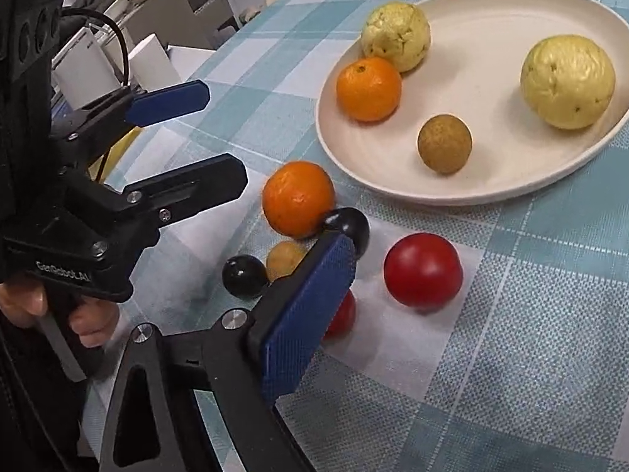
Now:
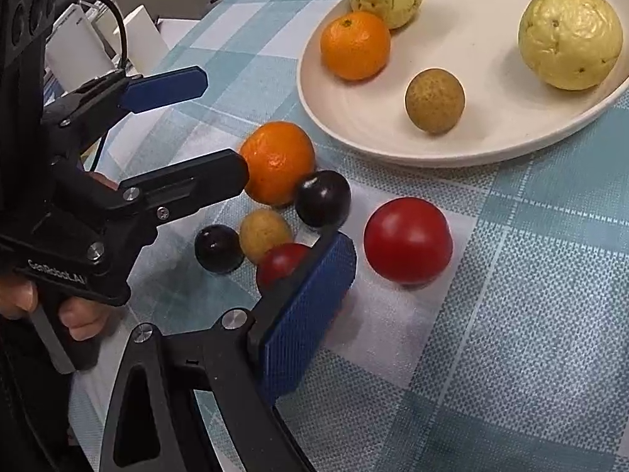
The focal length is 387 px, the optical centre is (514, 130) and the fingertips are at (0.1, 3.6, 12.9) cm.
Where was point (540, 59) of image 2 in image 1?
[540, 100]
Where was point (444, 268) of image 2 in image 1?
[455, 295]
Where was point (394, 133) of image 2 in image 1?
[407, 172]
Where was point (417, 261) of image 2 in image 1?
[430, 289]
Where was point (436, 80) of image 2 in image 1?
[445, 126]
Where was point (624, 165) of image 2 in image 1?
[618, 200]
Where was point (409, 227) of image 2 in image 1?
[423, 258]
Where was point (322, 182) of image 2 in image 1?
[343, 218]
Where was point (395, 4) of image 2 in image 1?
[405, 49]
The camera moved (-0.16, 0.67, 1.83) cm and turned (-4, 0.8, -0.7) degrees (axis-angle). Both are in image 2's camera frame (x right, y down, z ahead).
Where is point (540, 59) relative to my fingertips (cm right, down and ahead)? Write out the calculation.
Match in image 1: (540, 100)
Lens distortion: too large to triangulate
Estimated depth ~ 17.0 cm
Right of the camera = (x - centre x) * depth / focal length = (540 - 514) * 17.0 / 387 = 1.1 cm
Down from the camera = (y - centre y) * depth / focal length = (59 - 130) * 17.0 / 387 = -3.1 cm
Offset = (right, down, depth) - fingertips = (1.1, -3.1, 17.0) - (0.1, 3.6, 12.9) = (1.0, -6.7, 4.1) cm
Between the fingers? no
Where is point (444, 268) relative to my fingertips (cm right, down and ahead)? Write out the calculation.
Match in image 1: (455, 295)
Lens distortion: too large to triangulate
Estimated depth ~ 13.1 cm
Right of the camera ~ -2.5 cm
Down from the camera ~ 5.0 cm
Offset = (right, down, depth) - fingertips = (-2.5, 5.0, 13.1) - (0.1, 3.6, 12.9) = (-2.6, 1.4, 0.2) cm
Between the fingers? maybe
